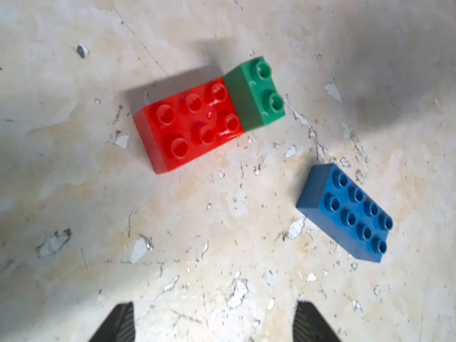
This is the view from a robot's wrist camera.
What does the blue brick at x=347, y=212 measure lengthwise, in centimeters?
6.8
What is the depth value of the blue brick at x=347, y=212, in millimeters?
199
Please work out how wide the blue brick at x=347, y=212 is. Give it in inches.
1.4
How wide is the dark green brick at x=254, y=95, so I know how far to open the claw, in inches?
0.9
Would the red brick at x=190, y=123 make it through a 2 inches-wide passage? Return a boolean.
True
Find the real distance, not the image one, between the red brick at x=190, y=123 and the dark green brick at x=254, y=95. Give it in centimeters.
3.5
